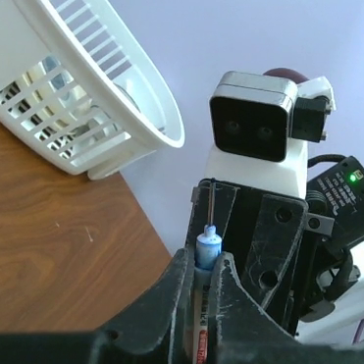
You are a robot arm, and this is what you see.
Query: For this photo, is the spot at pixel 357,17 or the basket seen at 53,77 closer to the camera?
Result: basket seen at 53,77
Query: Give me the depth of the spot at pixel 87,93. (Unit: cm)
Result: 48.1
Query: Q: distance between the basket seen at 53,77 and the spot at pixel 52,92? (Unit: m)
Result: 0.023
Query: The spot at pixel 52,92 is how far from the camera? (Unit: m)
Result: 0.494
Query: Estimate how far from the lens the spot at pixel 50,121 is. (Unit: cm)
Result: 51.2
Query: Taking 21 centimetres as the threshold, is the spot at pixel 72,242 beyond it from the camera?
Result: Yes.
